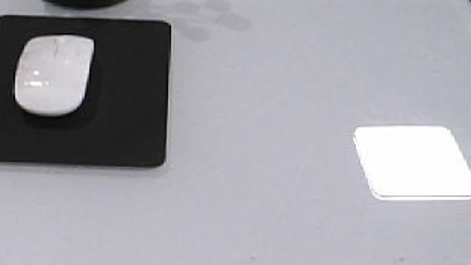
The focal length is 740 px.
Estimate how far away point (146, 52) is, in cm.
66.1
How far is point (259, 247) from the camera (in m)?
0.499
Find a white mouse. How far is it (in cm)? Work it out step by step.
Position in the image: (53, 61)
Endpoints: (17, 68), (86, 80)
Apparent size = √((86 − 17)² + (80 − 68)²) = 70 px
True size ≈ 5.7 cm
Distance from the camera = focal length × true size ÷ apparent size = 740 × 5.7 ÷ 70 = 60.3 cm
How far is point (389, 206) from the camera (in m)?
0.528
